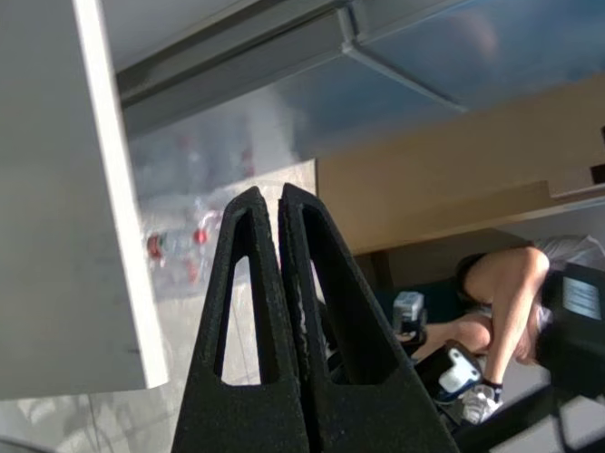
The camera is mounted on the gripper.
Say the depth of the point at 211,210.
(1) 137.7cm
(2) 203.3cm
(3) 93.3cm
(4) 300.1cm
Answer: (1) 137.7cm
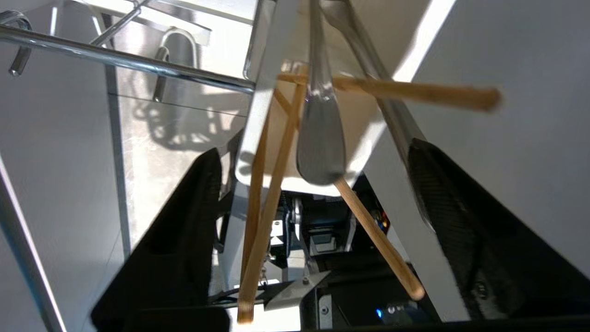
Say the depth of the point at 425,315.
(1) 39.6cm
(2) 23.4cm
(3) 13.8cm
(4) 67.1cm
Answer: (1) 39.6cm
